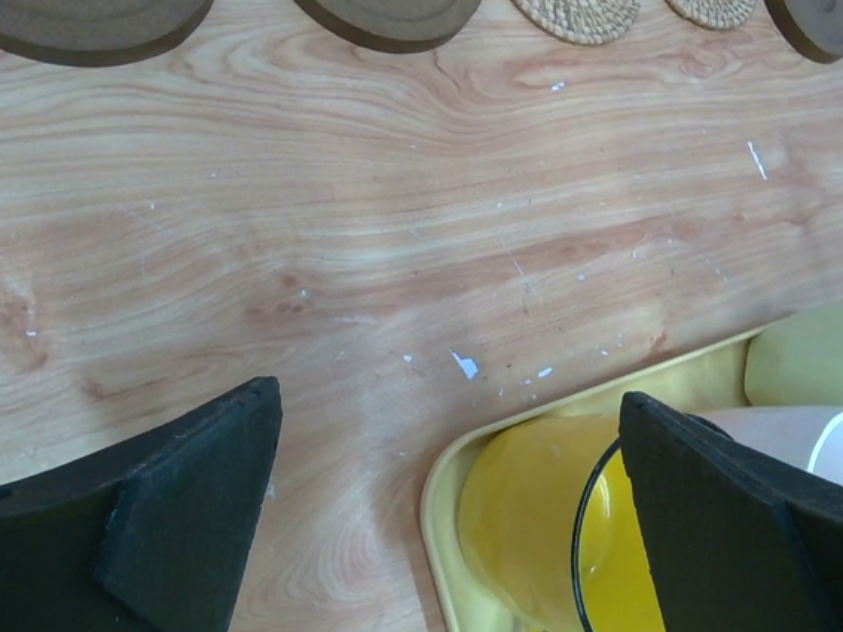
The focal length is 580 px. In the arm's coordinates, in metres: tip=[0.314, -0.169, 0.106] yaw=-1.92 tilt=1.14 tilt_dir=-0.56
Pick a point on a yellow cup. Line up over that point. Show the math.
Yellow cup: pixel (549, 528)
Going straight down, the gripper lands at: (350, 416)
Error right in the picture ≈ 0.046 m
Error up in the picture ≈ -0.035 m
Picture right, in the arm's axes = (cos(yaw), sin(yaw)) = (cos(-1.92), sin(-1.92)) = (-0.342, -0.940)
Picture up, in the arm's axes = (-sin(yaw), cos(yaw)) = (0.940, -0.342)
Move = error right · picture right + error up · picture up = 0.046 · (-0.342, -0.940) + (-0.035) · (0.940, -0.342) = (-0.049, -0.031) m
New position = tip + move = (0.314, -0.169) + (-0.049, -0.031) = (0.265, -0.200) m
Distance to move = √((-0.049)² + (-0.031)²) = 0.058 m
Lined up before moving (within 0.02 m)? 0.058 ≥ 0.02, so no
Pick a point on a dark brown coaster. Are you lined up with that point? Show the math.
Dark brown coaster: pixel (73, 15)
Going straight down, the gripper lands at: (350, 416)
Error right in the picture ≈ -0.113 m
Error up in the picture ≈ 0.132 m
Picture right, in the arm's axes = (cos(yaw), sin(yaw)) = (cos(-1.92), sin(-1.92)) = (-0.342, -0.940)
Picture up, in the arm's axes = (-sin(yaw), cos(yaw)) = (0.940, -0.342)
Move = error right · picture right + error up · picture up = -0.113 · (-0.342, -0.940) + 0.132 · (0.940, -0.342) = (0.163, 0.061) m
New position = tip + move = (0.314, -0.169) + (0.163, 0.061) = (0.477, -0.108) m
Distance to move = √(0.163² + 0.061²) = 0.174 m
Lined up (within 0.02 m)? 0.174 ≥ 0.02, so no
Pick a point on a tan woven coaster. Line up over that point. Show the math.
Tan woven coaster: pixel (582, 2)
Going straight down, the gripper lands at: (350, 416)
Error right in the picture ≈ 0.110 m
Error up in the picture ≈ 0.228 m
Picture right, in the arm's axes = (cos(yaw), sin(yaw)) = (cos(-1.92), sin(-1.92)) = (-0.342, -0.940)
Picture up, in the arm's axes = (-sin(yaw), cos(yaw)) = (0.940, -0.342)
Move = error right · picture right + error up · picture up = 0.110 · (-0.342, -0.940) + 0.228 · (0.940, -0.342) = (0.177, -0.181) m
New position = tip + move = (0.314, -0.169) + (0.177, -0.181) = (0.491, -0.350) m
Distance to move = √(0.177² + (-0.181)²) = 0.253 m
Lined up before moving (within 0.02 m)? 0.253 ≥ 0.02, so no
